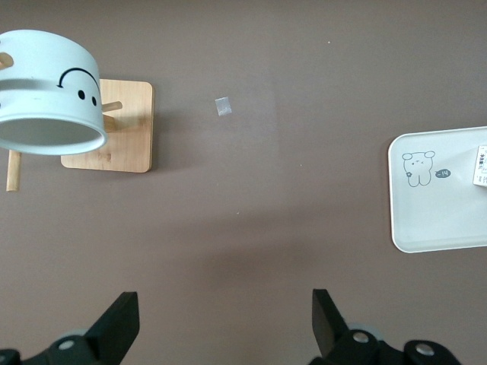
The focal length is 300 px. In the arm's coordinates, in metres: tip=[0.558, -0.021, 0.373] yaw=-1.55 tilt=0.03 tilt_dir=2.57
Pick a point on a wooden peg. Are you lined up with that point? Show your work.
Wooden peg: pixel (14, 156)
Spot straight below the gripper: (244, 196)
Offset right in the picture ≈ -0.227 m
Offset up in the picture ≈ 0.082 m
Picture right, in the arm's axes = (cos(yaw), sin(yaw)) = (cos(-1.55), sin(-1.55)) = (0.021, -1.000)
Picture up, in the arm's axes = (-sin(yaw), cos(yaw)) = (1.000, 0.021)
Move = offset right * picture right + offset up * picture up = -0.227 * (0.021, -1.000) + 0.082 * (1.000, 0.021) = (0.077, 0.229) m
Goal = tip + move = (0.558, -0.021) + (0.077, 0.229) = (0.635, 0.208) m
Distance to move = sqrt(0.077^2 + 0.229^2) = 0.242 m
Lined up (within 0.02 m)? 0.242 >= 0.02, so no
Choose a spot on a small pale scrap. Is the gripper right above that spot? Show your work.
Small pale scrap: pixel (224, 108)
Spot straight below the gripper: (244, 196)
Offset right in the picture ≈ -0.032 m
Offset up in the picture ≈ 0.160 m
Picture right, in the arm's axes = (cos(yaw), sin(yaw)) = (cos(-1.55), sin(-1.55)) = (0.021, -1.000)
Picture up, in the arm's axes = (-sin(yaw), cos(yaw)) = (1.000, 0.021)
Move = offset right * picture right + offset up * picture up = -0.032 * (0.021, -1.000) + 0.160 * (1.000, 0.021) = (0.159, 0.035) m
Goal = tip + move = (0.558, -0.021) + (0.159, 0.035) = (0.717, 0.014) m
Distance to move = sqrt(0.159^2 + 0.035^2) = 0.163 m
Lined up (within 0.02 m)? 0.163 >= 0.02, so no
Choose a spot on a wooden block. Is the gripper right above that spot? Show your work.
Wooden block: pixel (127, 150)
Spot straight below the gripper: (244, 196)
Offset right in the picture ≈ -0.205 m
Offset up in the picture ≈ 0.089 m
Picture right, in the arm's axes = (cos(yaw), sin(yaw)) = (cos(-1.55), sin(-1.55)) = (0.021, -1.000)
Picture up, in the arm's axes = (-sin(yaw), cos(yaw)) = (1.000, 0.021)
Move = offset right * picture right + offset up * picture up = -0.205 * (0.021, -1.000) + 0.089 * (1.000, 0.021) = (0.085, 0.207) m
Goal = tip + move = (0.558, -0.021) + (0.085, 0.207) = (0.643, 0.186) m
Distance to move = sqrt(0.085^2 + 0.207^2) = 0.224 m
Lined up (within 0.02 m)? 0.224 >= 0.02, so no
